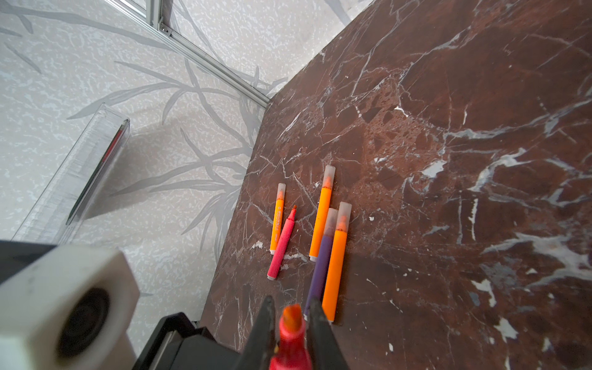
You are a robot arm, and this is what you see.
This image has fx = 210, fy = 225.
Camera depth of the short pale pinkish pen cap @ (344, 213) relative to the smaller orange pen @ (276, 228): closer.
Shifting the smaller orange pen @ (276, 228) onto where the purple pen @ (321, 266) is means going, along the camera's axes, 3 inches to the right, 1 inch down and 5 inches back.
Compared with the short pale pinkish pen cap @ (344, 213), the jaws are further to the left in the image.
